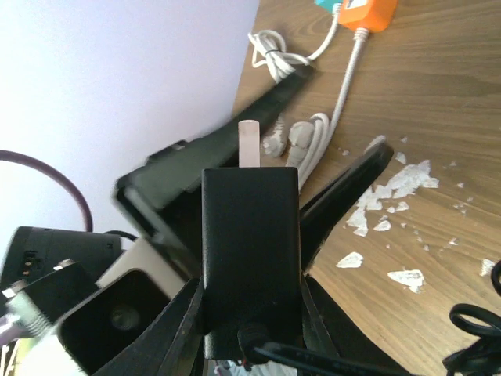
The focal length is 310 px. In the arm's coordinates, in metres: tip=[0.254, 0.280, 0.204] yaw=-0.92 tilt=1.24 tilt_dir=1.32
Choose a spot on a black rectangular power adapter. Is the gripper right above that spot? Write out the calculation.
Black rectangular power adapter: at (249, 204)
Where the gripper would land: (253, 294)
Error right in the image ≈ 0.015 m
Error up in the image ≈ 0.023 m
Image right, in the arm's axes = (cos(yaw), sin(yaw)) = (cos(-0.92), sin(-0.92)) = (0.606, -0.796)
Image up, in the arm's axes = (-sin(yaw), cos(yaw)) = (0.796, 0.606)
Move = error right × image right + error up × image up = 0.015 × (0.606, -0.796) + 0.023 × (0.796, 0.606) = (0.027, 0.002) m
Target = tip + move = (0.254, 0.280) + (0.027, 0.002) = (0.281, 0.282) m
Distance to move = √(0.027² + 0.002²) = 0.027 m
Lined up (within 0.02 m)? 0.027 ≥ 0.02, so no
